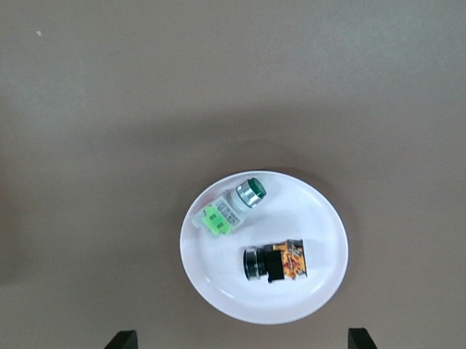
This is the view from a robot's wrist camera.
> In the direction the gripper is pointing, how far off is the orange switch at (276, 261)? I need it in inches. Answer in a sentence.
The forward distance from the fingertips along the approach axis to the orange switch at (276, 261) is 8.4 in.
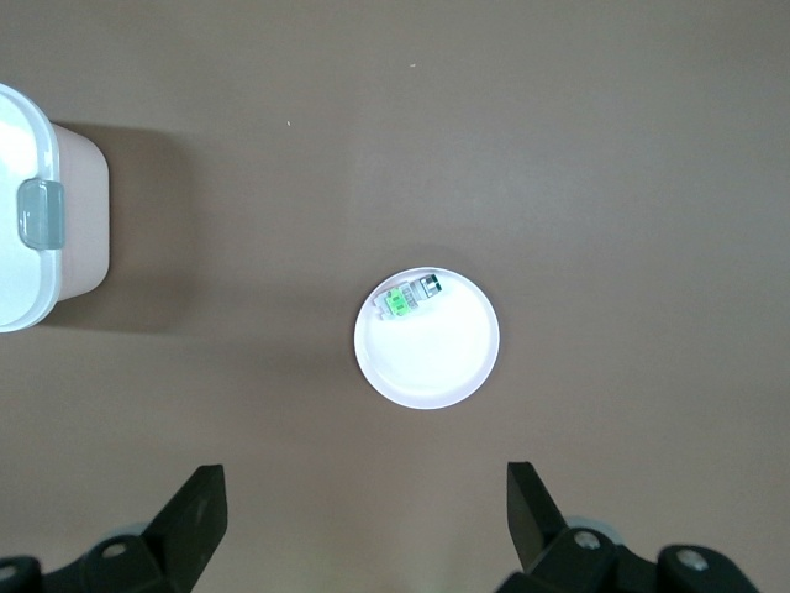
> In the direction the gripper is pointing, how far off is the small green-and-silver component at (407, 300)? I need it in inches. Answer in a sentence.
The forward distance from the fingertips along the approach axis to the small green-and-silver component at (407, 300) is 16.9 in.
